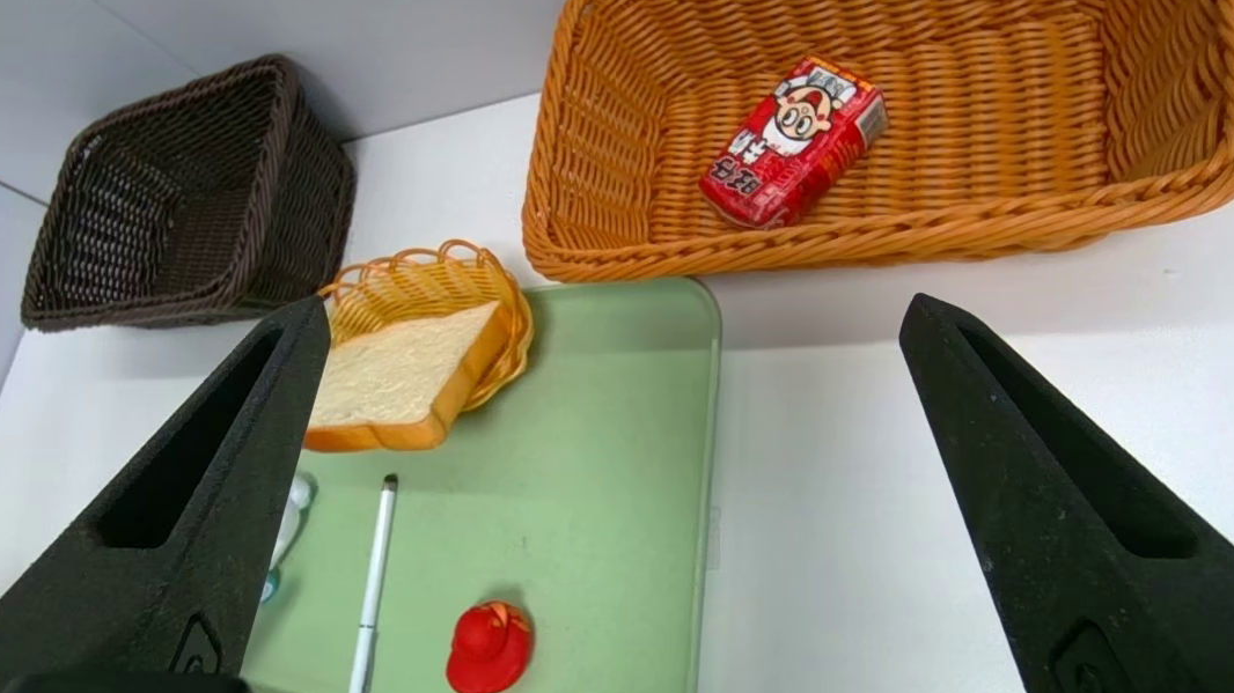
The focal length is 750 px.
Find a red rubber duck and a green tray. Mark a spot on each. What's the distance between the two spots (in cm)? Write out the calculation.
Red rubber duck: at (487, 649), depth ≈ 37.1 cm
Green tray: at (549, 516), depth ≈ 41.9 cm
Gap in the image plane ≈ 6.4 cm
Depth gap = 41.9 - 37.1 = 4.8 cm
Total distance = √(gap in the image plane² + depth gap²) = √(6.4² + 4.8²) = 8.0 cm
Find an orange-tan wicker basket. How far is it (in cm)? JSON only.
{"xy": [1064, 50], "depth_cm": 35.5}
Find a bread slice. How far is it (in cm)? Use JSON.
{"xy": [399, 377], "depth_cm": 41.7}
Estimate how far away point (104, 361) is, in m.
0.722
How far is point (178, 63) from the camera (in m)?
0.574
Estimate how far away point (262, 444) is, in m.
0.092
